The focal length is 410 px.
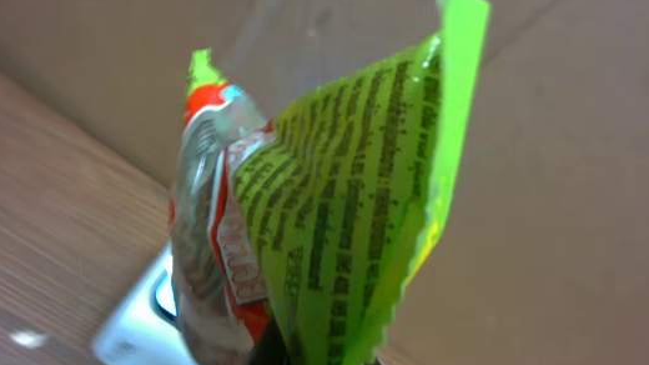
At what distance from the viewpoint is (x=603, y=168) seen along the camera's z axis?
27.9 cm

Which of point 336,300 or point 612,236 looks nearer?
point 336,300

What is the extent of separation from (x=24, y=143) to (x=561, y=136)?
1.393ft

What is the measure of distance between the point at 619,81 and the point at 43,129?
446 millimetres

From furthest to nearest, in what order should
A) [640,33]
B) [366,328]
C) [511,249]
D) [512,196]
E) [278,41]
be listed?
[511,249] > [512,196] > [278,41] > [640,33] > [366,328]

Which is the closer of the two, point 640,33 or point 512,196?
point 640,33

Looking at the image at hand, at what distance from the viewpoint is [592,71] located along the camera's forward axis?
0.806ft

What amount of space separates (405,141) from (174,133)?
34.2cm

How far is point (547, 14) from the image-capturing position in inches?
9.21

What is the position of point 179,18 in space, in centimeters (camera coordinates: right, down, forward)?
(-11.0, -12.4, 30.0)

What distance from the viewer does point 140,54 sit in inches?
12.93

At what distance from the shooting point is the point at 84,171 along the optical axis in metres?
0.356

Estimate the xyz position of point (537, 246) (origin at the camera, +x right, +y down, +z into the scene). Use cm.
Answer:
(17.3, 5.2, 33.3)

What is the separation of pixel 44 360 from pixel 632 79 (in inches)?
16.25

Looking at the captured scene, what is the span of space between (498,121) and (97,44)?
1.066 feet

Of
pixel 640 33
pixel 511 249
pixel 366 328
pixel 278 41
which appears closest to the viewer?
pixel 366 328

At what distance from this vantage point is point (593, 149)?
27.4 cm

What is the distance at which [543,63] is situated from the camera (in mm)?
250

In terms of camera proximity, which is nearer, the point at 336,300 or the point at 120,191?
the point at 336,300

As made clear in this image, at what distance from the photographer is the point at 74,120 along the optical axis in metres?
0.379

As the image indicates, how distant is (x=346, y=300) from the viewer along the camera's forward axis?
0.065 metres

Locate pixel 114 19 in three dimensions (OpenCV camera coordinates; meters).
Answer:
(-0.168, -0.130, 0.315)

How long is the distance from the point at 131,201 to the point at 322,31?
0.759ft
